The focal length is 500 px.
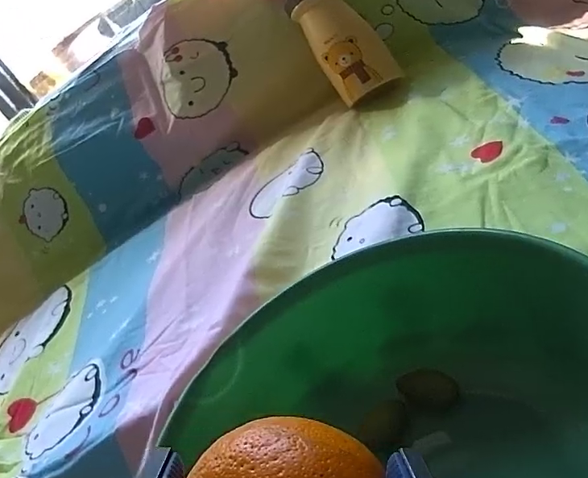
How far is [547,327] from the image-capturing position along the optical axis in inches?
7.42

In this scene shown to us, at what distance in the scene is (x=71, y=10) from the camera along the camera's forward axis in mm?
1134

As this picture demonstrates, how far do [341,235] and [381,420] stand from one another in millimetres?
162

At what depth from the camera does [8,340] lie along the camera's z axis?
58.7 cm

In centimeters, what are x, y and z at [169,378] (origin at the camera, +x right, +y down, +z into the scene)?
(-8.4, 9.2, 31.7)

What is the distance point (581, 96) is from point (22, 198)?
2.178 ft

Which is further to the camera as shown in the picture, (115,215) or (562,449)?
(115,215)

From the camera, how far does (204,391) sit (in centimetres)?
21.6

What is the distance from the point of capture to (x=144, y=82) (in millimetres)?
578

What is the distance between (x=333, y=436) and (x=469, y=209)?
0.24 metres

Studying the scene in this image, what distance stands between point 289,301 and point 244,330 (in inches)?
0.98

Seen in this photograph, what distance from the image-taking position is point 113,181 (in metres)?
0.60

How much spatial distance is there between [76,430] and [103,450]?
0.05m

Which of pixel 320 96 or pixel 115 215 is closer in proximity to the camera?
pixel 320 96

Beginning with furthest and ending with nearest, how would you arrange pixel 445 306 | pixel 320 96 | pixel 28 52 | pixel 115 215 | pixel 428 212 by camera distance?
pixel 28 52 > pixel 115 215 > pixel 320 96 > pixel 428 212 > pixel 445 306

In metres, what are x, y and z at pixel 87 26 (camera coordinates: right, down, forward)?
(-0.541, -0.597, 1.178)

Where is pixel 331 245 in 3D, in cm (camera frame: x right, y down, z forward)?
(2.7, 0.5, 36.3)

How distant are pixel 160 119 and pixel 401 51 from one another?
28.7 centimetres

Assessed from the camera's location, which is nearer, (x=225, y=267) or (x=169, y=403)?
(x=169, y=403)

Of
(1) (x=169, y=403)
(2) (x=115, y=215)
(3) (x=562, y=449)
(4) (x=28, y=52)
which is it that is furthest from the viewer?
(4) (x=28, y=52)

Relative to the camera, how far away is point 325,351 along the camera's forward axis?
24.3cm

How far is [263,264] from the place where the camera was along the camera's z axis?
360 mm

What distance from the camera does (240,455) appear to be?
11.3 centimetres
